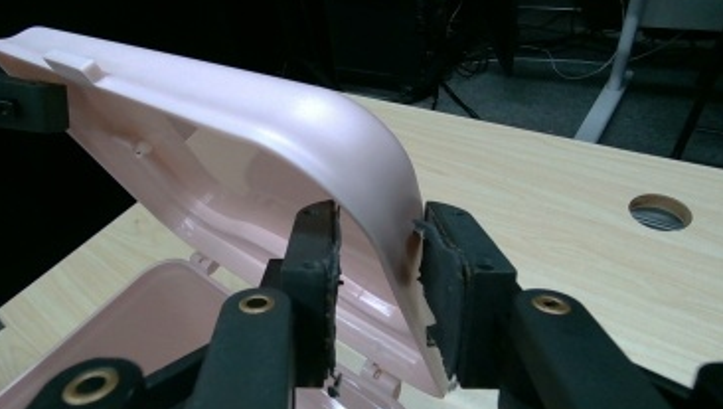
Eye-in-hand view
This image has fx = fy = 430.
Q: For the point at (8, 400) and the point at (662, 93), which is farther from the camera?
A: The point at (662, 93) sits farther back.
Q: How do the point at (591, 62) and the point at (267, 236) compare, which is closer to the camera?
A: The point at (267, 236) is the nearer one.
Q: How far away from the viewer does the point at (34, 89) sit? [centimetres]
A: About 17.9 centimeters.
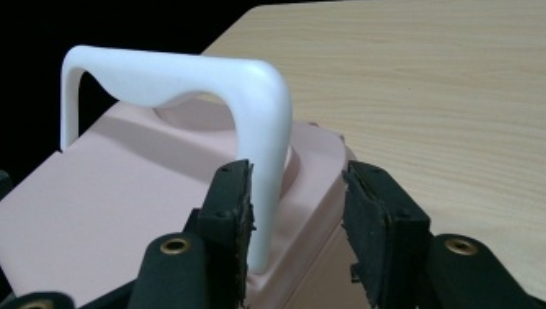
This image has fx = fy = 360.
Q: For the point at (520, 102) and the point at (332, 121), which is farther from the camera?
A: The point at (332, 121) sits farther back.
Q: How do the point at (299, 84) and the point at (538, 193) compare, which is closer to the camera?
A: The point at (538, 193) is the nearer one.
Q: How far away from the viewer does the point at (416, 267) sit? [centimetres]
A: About 7.6 centimeters.
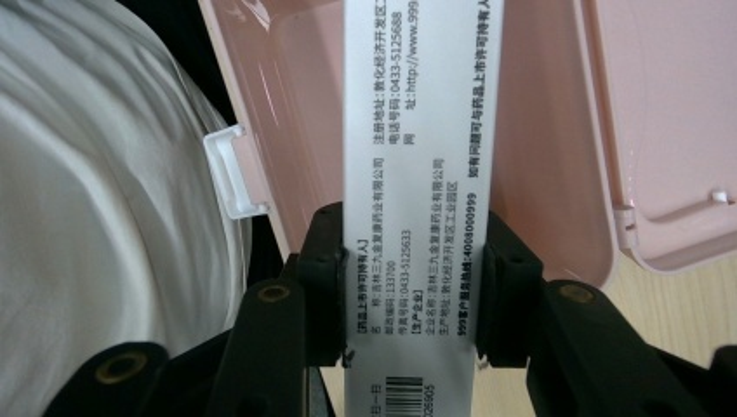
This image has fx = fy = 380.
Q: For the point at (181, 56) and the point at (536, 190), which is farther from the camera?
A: The point at (181, 56) sits farther back.
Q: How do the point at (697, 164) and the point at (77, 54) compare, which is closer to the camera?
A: The point at (697, 164) is the nearer one.
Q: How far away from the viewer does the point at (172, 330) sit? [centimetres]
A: About 30.5 centimeters.
